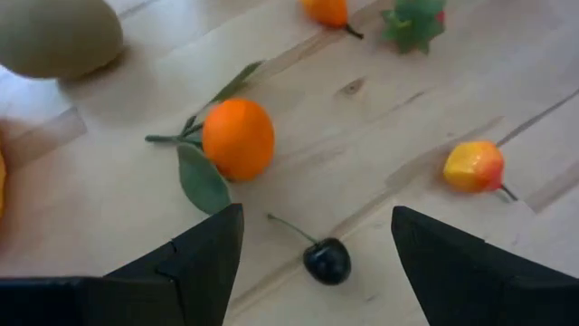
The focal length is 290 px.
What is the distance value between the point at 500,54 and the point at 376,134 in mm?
104

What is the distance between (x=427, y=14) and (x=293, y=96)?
3.67 inches

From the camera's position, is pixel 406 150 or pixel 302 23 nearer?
pixel 406 150

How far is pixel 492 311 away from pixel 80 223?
205mm

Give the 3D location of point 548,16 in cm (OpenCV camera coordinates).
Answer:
(17.7, -10.3, 20.1)

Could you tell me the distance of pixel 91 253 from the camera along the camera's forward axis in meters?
0.17

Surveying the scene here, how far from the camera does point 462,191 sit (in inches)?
6.90

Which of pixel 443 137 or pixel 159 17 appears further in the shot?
pixel 159 17

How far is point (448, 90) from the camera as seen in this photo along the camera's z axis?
0.624ft

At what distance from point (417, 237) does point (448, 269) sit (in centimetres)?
1.5

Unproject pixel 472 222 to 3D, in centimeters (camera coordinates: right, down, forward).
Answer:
(10.6, 3.3, 17.1)

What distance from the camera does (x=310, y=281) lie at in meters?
0.17

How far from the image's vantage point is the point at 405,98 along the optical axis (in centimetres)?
18.9

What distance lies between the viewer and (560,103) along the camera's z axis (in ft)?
0.61

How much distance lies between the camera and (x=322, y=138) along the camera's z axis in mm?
184

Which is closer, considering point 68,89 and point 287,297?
point 287,297

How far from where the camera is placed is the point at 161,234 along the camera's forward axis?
0.17 m
